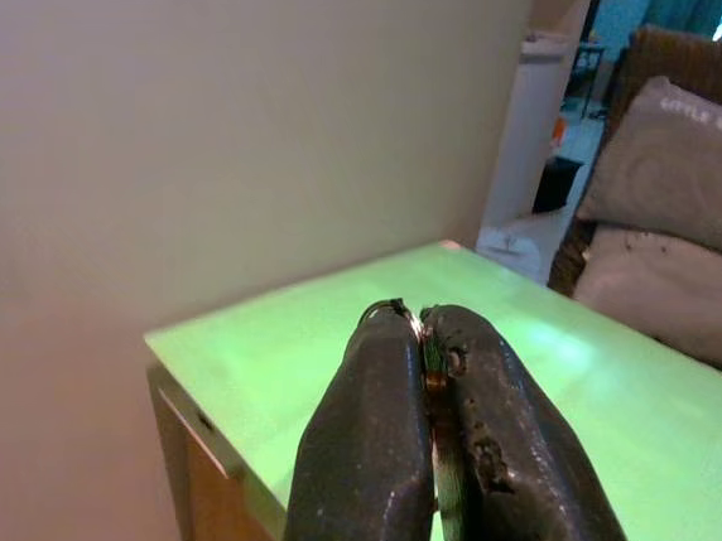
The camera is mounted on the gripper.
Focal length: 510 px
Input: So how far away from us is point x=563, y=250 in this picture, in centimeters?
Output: 90.9
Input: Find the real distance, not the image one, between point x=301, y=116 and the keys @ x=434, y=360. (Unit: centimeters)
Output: 44.9
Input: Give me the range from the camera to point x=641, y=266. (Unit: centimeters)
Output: 78.2
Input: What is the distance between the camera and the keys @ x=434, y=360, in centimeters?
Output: 7.5
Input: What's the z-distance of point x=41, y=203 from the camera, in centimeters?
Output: 37.0
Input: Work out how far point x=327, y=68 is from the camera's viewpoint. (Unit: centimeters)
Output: 48.6
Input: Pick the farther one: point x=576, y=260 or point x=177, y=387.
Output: point x=576, y=260
